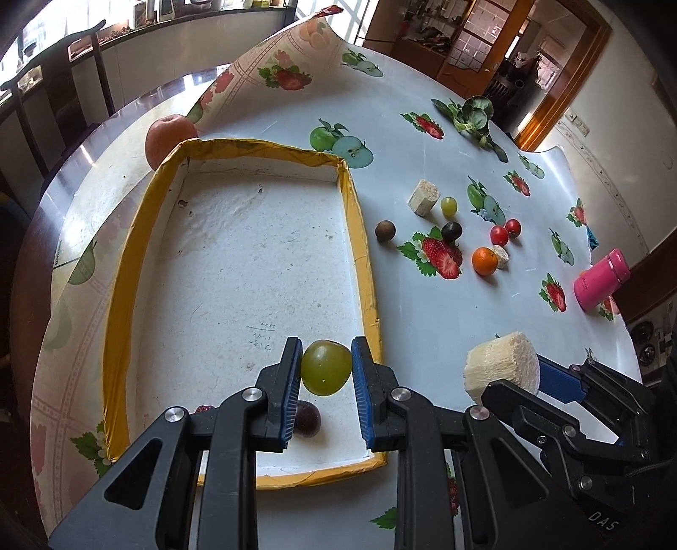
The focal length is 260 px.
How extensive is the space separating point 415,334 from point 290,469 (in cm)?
15.9

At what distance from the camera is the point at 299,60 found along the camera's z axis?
0.345 metres

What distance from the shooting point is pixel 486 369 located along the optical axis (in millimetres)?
104

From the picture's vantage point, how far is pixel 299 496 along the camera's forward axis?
142 mm

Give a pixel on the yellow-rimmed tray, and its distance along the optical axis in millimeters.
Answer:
(364, 250), 211 millimeters

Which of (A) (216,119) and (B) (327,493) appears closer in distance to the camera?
(B) (327,493)

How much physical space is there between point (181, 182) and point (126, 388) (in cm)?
20.8

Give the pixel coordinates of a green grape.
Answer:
[325,367]

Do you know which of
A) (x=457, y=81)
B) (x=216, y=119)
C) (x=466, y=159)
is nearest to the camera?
(x=216, y=119)

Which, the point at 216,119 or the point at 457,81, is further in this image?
the point at 457,81

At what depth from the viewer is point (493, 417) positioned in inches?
2.40

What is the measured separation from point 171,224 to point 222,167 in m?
0.087

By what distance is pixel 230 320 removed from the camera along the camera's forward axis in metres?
0.195

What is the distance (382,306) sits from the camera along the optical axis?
235 millimetres

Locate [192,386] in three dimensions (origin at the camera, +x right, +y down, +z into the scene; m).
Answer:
(-0.098, 0.080, 0.162)

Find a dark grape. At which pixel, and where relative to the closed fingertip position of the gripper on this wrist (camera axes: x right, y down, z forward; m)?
(306, 417), offset (-0.012, 0.058, 0.023)

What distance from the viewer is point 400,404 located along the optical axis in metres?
0.073

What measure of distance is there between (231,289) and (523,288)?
372 mm

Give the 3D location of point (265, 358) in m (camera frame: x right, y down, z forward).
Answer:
(-0.046, 0.061, 0.187)

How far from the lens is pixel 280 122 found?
0.318 m
